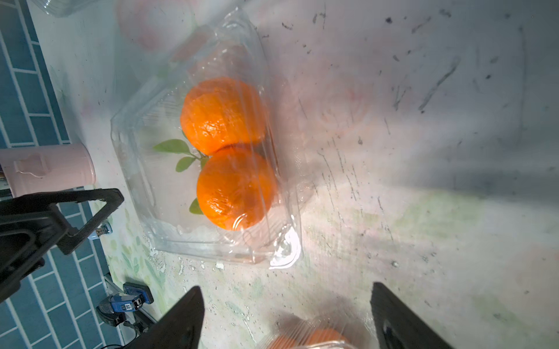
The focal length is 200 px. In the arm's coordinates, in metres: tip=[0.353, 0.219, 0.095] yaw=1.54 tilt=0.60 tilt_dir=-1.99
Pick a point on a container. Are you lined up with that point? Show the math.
Container: at (169, 102)
Going straight down, the gripper lands at: (336, 223)
Offset right in the picture ≈ -0.218 m
Offset up in the picture ≈ 0.099 m
Picture right, in the arm's axes = (cos(yaw), sin(yaw)) = (cos(1.54), sin(1.54)) = (0.031, 1.000)
Picture up, in the arm's axes = (-sin(yaw), cos(yaw)) = (-1.000, 0.031)
Move = offset right × picture right + offset up × picture up = -0.218 × (0.031, 1.000) + 0.099 × (-1.000, 0.031) = (-0.106, -0.215) m
New position = tip + move = (0.353, 0.219) + (-0.106, -0.215) = (0.247, 0.004) m
Length of the move = √((-0.106)² + (-0.215)²) = 0.240 m
Lined up (within 0.02 m)? 0.240 ≥ 0.02, so no
